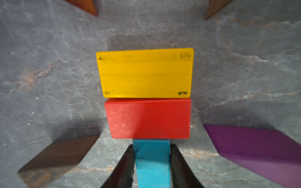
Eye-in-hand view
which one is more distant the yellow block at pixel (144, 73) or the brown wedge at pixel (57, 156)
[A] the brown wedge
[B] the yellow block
A
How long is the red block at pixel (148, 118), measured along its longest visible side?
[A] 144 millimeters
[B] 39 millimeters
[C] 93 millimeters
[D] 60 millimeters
D
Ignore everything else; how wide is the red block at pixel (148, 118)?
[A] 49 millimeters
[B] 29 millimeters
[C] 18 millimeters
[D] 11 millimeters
B
